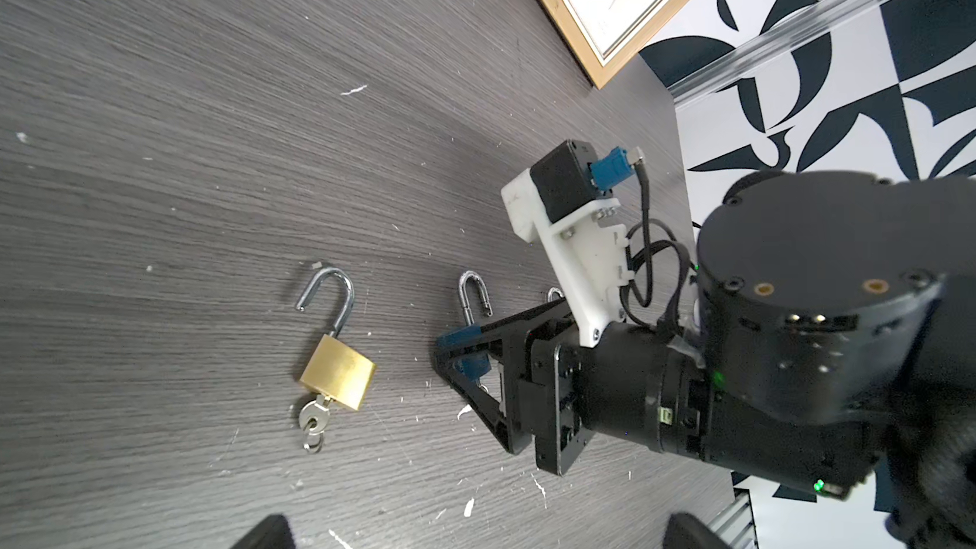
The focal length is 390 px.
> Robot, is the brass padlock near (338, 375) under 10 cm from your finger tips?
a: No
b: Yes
a
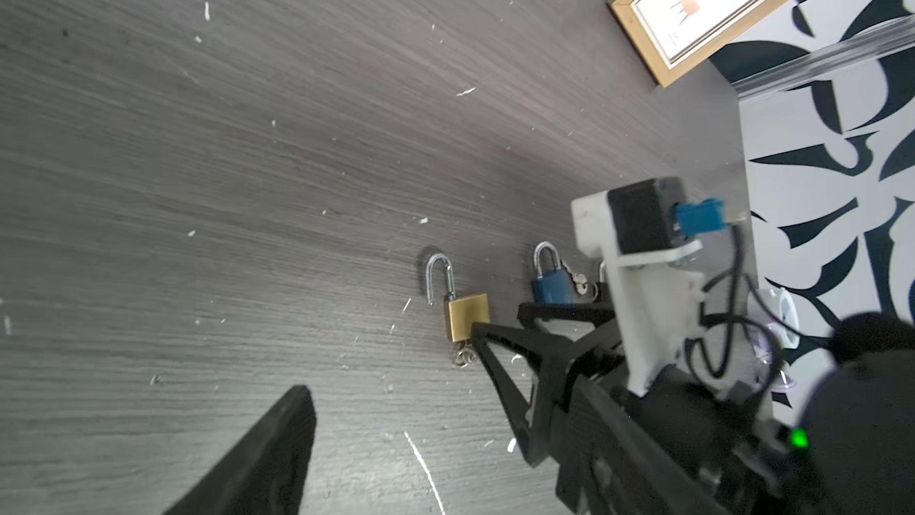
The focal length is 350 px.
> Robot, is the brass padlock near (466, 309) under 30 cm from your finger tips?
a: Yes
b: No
a
